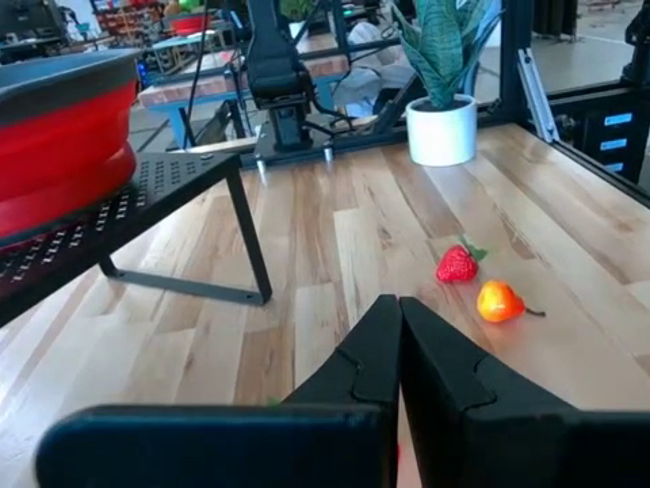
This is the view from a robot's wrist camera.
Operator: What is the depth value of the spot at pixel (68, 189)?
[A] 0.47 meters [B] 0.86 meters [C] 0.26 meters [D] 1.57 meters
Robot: C
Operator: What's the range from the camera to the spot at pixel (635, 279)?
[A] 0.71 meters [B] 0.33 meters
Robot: B
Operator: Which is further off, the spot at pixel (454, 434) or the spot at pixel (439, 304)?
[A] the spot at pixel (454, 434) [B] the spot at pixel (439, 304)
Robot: B
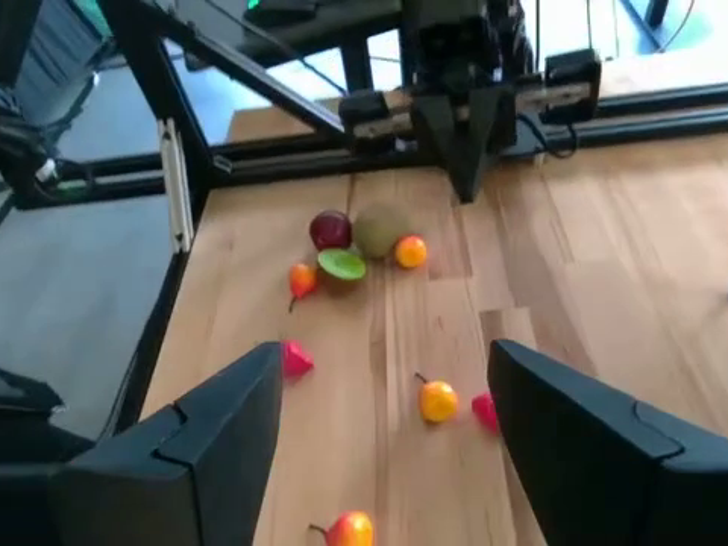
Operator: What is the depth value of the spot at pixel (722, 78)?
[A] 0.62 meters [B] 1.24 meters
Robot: A
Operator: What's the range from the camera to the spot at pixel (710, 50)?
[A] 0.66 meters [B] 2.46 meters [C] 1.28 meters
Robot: A
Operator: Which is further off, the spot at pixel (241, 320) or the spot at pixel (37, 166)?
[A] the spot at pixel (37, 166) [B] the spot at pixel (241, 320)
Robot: A
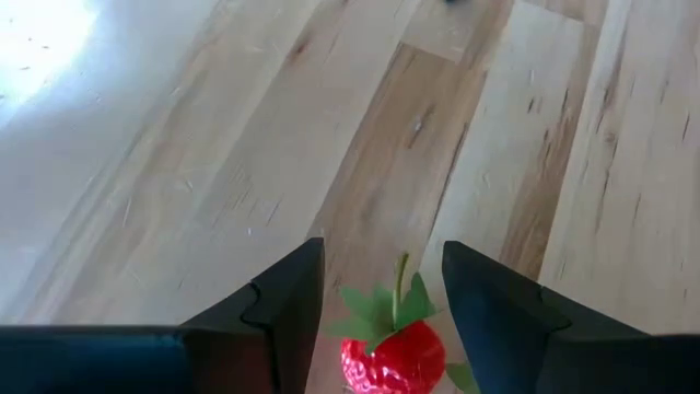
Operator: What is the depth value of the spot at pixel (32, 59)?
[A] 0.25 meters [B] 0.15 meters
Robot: B
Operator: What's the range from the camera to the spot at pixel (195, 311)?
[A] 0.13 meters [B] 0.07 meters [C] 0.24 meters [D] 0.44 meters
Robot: A
